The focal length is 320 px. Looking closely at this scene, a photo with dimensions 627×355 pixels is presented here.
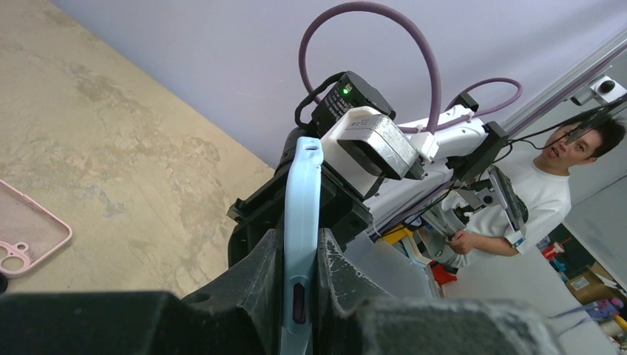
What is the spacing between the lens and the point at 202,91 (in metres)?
0.726

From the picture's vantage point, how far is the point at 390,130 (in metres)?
0.201

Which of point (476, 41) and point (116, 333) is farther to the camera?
point (476, 41)

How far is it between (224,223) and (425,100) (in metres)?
0.509

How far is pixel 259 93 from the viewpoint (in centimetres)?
72.6

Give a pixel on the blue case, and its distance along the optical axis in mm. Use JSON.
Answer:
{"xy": [302, 192], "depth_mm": 103}

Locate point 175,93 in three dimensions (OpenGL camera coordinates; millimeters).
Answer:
(-329, 200, -729)

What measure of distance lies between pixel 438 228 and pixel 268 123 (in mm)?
1011

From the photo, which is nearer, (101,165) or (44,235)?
(44,235)

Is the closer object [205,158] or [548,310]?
[205,158]

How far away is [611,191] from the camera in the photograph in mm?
2793

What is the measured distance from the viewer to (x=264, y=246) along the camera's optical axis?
114 mm

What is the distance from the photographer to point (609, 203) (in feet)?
9.020

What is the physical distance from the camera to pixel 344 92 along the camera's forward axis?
0.275m

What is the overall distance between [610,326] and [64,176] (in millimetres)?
3074

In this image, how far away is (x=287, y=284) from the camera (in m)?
0.104

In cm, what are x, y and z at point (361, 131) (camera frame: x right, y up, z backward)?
(2.8, 3.2, -20.6)

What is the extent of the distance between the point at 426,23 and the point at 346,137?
1.819ft
